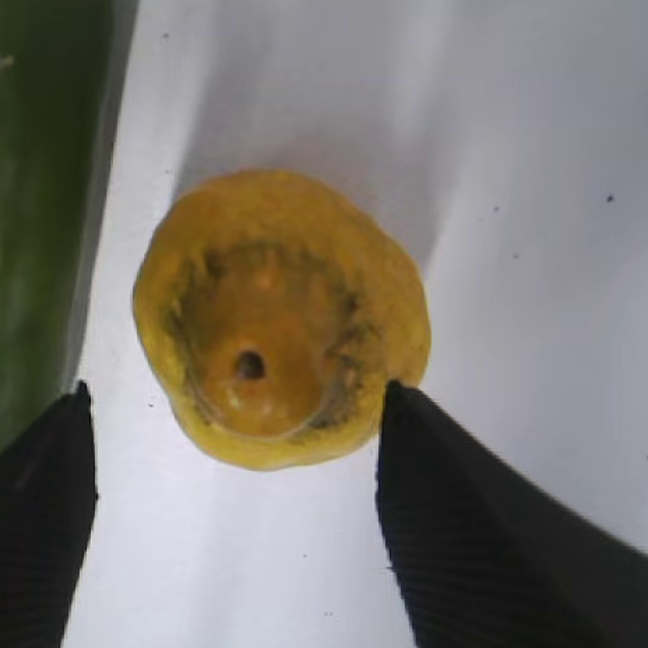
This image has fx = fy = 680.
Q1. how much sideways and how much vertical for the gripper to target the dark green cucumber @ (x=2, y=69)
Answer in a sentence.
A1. I'd say 1.8 in left and 2.3 in up.

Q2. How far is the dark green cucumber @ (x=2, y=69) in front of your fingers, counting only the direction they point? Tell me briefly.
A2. Looks like 1.9 in.

